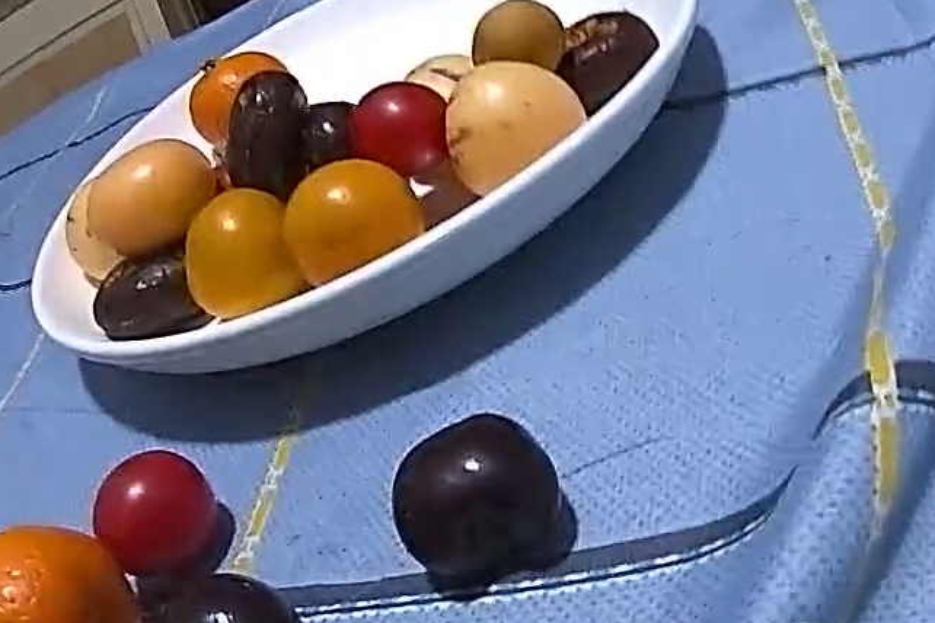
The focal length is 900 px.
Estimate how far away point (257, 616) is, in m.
0.17
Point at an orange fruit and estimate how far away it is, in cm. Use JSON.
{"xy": [44, 609], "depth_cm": 16.6}
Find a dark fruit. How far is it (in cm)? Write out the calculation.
Location: (481, 504)
Edges: (399, 532), (557, 474)
Size in pixels = √((557 - 399)² + (532 - 474)²) = 168 px
Real size ≈ 3.2 cm
Distance from the camera = focal length · real size / size in pixels = 900 · 3.2 / 168 = 17.1 cm
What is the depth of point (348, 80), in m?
0.37
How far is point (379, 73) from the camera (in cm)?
37.0
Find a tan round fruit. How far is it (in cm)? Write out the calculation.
Location: (513, 109)
Edges: (450, 157), (556, 75)
Size in pixels = √((556 - 450)² + (157 - 75)²) = 134 px
Real size ≈ 3.5 cm
Distance from the camera = focal length · real size / size in pixels = 900 · 3.5 / 134 = 23.5 cm
